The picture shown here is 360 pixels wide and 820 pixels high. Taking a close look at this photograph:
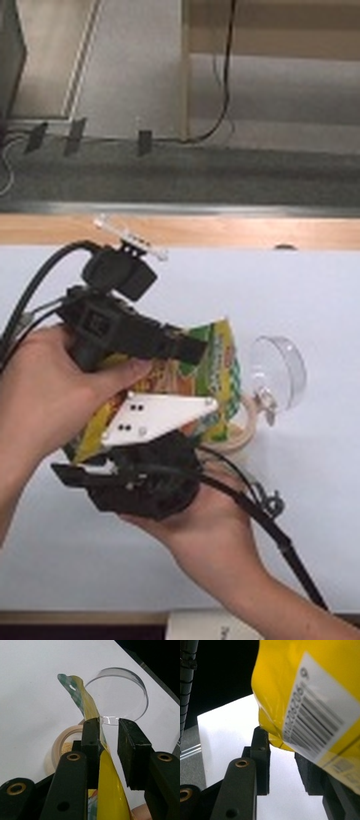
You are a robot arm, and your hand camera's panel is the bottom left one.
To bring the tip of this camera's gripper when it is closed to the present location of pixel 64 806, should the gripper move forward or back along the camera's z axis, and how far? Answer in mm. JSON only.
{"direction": "back", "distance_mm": 60}

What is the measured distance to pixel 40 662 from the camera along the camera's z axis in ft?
1.13

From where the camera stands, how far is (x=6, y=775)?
0.834 feet

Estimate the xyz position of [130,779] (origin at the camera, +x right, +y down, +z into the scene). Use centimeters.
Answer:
(2.1, 2.6, 8.5)

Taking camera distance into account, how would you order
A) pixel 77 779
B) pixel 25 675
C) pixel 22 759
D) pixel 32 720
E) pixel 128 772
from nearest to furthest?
pixel 77 779
pixel 128 772
pixel 22 759
pixel 32 720
pixel 25 675

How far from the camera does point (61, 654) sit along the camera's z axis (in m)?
0.37

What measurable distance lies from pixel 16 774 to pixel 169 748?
346 mm

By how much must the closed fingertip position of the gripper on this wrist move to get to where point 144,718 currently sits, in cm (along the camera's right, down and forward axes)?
(12.3, -3.1, 29.0)

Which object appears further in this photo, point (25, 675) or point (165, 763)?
point (25, 675)

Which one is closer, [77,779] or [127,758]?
[77,779]

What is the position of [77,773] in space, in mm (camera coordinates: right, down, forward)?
(-5, 17, 64)

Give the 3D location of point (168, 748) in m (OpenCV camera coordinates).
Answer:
(0.194, 0.045, 0.398)

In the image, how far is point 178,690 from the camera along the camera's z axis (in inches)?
42.07

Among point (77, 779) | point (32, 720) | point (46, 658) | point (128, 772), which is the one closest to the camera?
point (77, 779)

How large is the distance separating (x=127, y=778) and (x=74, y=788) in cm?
4.0

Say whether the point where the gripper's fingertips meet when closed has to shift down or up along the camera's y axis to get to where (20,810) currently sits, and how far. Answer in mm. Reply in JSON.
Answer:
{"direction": "down", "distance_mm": 23}

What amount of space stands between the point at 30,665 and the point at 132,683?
247 mm

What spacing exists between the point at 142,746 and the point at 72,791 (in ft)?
0.14

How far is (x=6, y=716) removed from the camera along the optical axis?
11.16 inches

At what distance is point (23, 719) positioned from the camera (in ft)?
0.96

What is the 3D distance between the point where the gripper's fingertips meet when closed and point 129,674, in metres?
0.09

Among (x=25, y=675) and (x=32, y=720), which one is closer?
(x=32, y=720)

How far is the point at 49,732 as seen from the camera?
0.30m

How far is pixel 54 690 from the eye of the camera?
1.100 ft

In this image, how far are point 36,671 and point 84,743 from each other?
30.1cm

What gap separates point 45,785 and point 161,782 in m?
0.05

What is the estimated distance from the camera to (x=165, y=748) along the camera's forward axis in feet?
1.29
